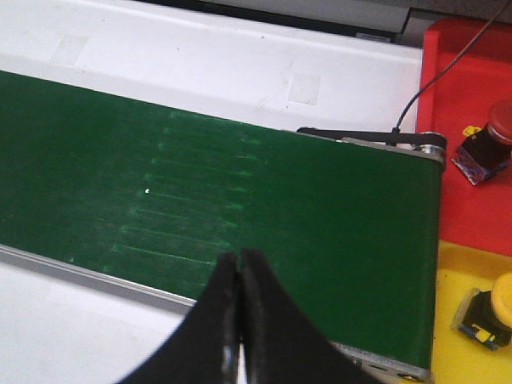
Prompt: Are the jaws nearer the yellow button @ (501, 292) or the red tray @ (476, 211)? Reply in plain English.
Response: It's the yellow button.

Prompt: Determine whether the green conveyor belt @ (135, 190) is positioned to the right of the gripper in the frame.
Response: No

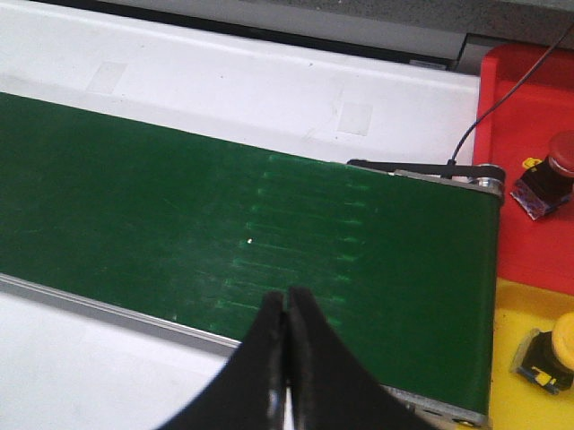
Prompt: Are the jaws nearer the yellow button @ (562, 333) or the red button @ (562, 141)? Reply in plain English.
Response: It's the yellow button.

Prompt: Determine whether the green conveyor belt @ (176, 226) is positioned to the right of the gripper in the frame.
Response: No

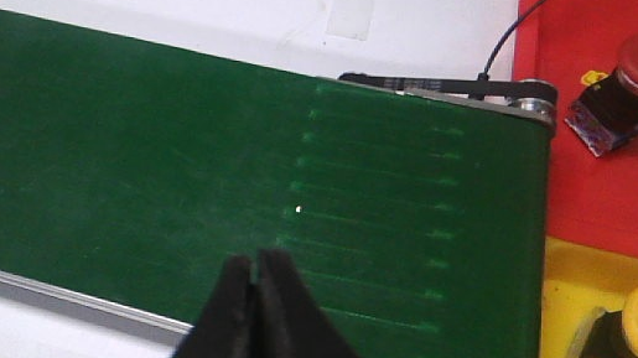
Prompt: Determine whether the red tray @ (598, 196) is positioned to the right of the gripper in the frame.
Response: Yes

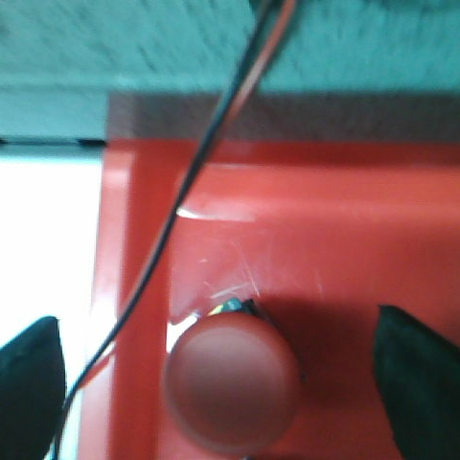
Prompt: Determine whether the red plastic tray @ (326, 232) is positioned to the right of the gripper in the frame.
Response: Yes

